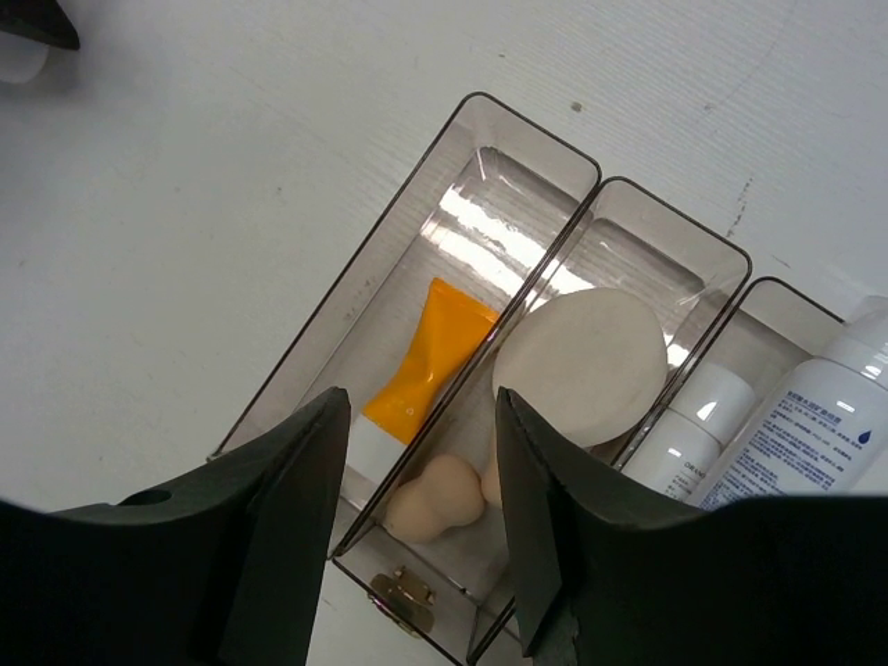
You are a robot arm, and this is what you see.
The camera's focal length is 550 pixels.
<question>The bottle at pixel (820, 416), left or right of the fingertips, and how much?</question>
<answer>15.0 cm right</answer>
<question>How far is the peach sponge at pixel (437, 502) laterally from where the fingertips are?</question>
<answer>0.3 cm right</answer>
<question>How far ahead of your fingertips is the peach sponge at pixel (437, 502), counting only the way the gripper faces?</question>
<answer>about 3.0 cm</answer>
<question>How far is the round beige puff at pixel (582, 364) from where the fingertips are?</question>
<answer>about 13.4 cm</answer>
<question>What's the forward offset of the bottle at pixel (820, 416) from the fingertips along the tool axis?</question>
<answer>about 2.7 cm</answer>
<question>22 cm forward along the gripper axis — would that still leave it short of the orange tube at pixel (423, 353)?</question>
<answer>no</answer>
